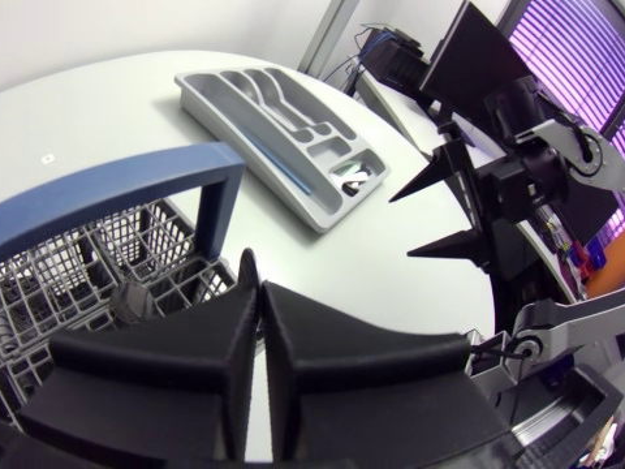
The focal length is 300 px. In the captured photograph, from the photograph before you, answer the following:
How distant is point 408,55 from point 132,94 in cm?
110.9

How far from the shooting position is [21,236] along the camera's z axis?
5.0cm

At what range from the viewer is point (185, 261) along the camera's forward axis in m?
0.17

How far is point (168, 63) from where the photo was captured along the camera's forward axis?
527 mm

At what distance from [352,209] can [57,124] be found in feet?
1.65

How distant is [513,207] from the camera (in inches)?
8.32

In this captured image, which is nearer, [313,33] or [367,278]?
[367,278]

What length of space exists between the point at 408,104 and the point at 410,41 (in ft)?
0.97

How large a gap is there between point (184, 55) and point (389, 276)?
0.67 m

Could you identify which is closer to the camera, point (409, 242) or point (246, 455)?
point (246, 455)

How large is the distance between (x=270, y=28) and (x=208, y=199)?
986 mm

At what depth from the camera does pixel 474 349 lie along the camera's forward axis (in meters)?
0.38

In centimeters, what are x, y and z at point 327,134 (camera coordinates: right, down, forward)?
(3.2, -18.8, 54.1)

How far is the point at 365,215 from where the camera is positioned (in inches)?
19.68

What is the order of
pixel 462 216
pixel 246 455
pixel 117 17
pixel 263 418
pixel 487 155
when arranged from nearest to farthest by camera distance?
pixel 246 455, pixel 263 418, pixel 117 17, pixel 462 216, pixel 487 155

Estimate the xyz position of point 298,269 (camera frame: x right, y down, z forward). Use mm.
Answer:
(-17, 43, 369)

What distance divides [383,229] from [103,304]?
44.3cm

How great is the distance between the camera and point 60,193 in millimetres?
62

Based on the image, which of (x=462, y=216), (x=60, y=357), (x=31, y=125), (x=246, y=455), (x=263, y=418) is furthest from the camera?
(x=462, y=216)

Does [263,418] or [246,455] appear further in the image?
[263,418]

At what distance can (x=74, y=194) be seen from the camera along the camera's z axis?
0.213 ft

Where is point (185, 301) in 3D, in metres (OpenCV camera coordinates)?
(-0.073, 0.041, 0.159)

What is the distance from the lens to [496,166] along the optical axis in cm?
25.0
